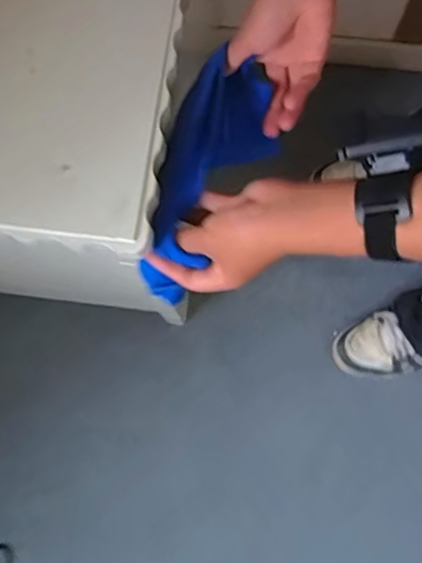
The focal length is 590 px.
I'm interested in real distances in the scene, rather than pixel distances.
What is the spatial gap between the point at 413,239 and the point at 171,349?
80.1 centimetres

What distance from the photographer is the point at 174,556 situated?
1029 millimetres

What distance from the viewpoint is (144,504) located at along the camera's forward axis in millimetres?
1059

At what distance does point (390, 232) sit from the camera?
38.0cm

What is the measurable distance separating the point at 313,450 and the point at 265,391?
0.406 feet

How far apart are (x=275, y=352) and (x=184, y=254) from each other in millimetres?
646

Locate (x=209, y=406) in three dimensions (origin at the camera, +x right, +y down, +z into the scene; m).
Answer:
(-0.005, 0.211, 1.100)

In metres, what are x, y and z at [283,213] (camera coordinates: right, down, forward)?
(0.051, -0.051, 0.422)

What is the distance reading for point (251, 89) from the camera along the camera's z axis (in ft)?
1.735

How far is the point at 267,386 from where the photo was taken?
3.569ft

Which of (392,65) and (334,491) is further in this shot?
(392,65)

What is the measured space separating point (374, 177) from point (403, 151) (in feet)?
0.081

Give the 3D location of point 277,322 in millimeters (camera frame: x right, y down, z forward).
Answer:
(120, 65, 1118)

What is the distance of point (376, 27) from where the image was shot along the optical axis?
3.437 ft

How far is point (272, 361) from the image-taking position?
3.607 ft

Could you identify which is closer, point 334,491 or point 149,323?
point 334,491

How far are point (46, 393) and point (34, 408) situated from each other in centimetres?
3.2

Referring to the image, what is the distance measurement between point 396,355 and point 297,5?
0.668 meters

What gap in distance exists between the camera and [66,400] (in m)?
1.117

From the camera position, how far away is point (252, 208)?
0.445 metres
